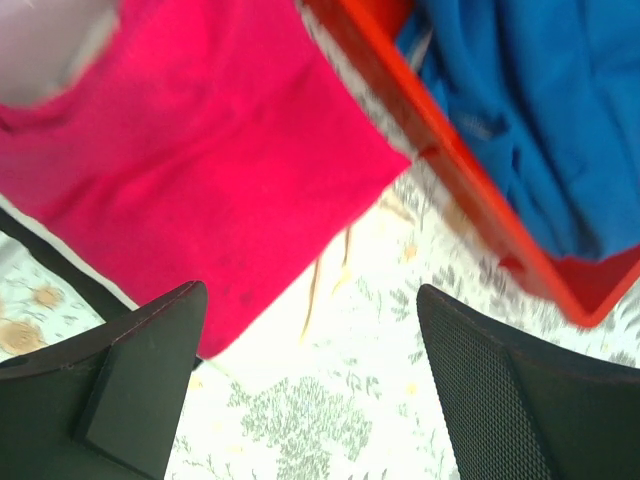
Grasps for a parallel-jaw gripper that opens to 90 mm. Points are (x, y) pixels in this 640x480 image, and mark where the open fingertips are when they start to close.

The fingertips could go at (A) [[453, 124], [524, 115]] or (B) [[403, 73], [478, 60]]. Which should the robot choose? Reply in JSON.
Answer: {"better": "A", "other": "misses"}

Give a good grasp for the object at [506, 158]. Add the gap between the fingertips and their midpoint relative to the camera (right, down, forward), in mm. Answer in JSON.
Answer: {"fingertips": [[461, 143], [514, 131]], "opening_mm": 48, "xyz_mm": [135, -81, 297]}

